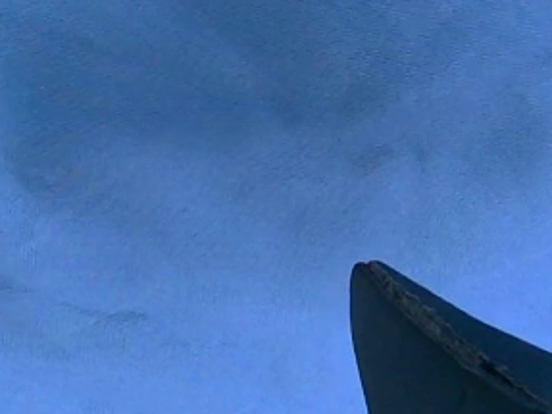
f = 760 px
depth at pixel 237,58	15.7 cm
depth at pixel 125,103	16.1 cm
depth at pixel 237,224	18.3 cm
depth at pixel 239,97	16.2 cm
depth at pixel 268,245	18.7 cm
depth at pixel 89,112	16.2 cm
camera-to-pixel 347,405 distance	22.3 cm
